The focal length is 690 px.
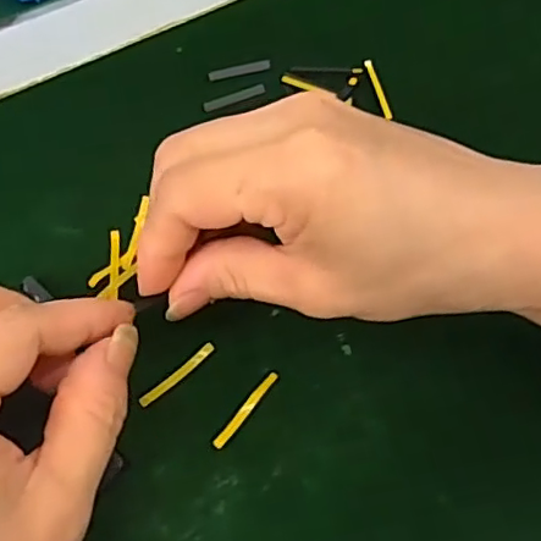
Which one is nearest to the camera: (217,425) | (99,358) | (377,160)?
(377,160)

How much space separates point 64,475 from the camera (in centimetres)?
19.0

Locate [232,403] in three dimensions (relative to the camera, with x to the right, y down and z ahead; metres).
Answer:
(-0.014, 0.047, 0.261)

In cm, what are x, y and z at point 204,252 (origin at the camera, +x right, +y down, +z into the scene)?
(-2.1, -0.6, 22.0)

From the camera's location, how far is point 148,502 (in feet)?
0.817

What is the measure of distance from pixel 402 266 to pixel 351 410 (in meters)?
0.088

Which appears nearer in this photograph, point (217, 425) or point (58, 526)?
point (58, 526)

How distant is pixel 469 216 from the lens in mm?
192

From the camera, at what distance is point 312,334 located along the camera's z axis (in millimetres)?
273

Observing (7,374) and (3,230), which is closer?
(7,374)

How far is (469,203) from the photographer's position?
193 mm

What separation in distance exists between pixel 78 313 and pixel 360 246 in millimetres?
87

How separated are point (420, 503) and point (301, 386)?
0.056m

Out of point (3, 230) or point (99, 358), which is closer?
point (99, 358)

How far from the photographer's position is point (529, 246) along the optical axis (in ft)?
0.644

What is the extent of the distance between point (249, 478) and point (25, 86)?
0.660ft

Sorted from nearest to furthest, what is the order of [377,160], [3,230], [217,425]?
1. [377,160]
2. [217,425]
3. [3,230]

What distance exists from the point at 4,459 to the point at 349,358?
0.437ft

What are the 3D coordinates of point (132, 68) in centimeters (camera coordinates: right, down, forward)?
(-6.6, -9.7, 31.8)

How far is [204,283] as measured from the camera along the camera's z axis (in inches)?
8.71

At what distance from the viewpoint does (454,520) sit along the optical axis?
9.95 inches

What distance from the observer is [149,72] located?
318 millimetres

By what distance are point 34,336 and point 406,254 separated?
10.5 cm
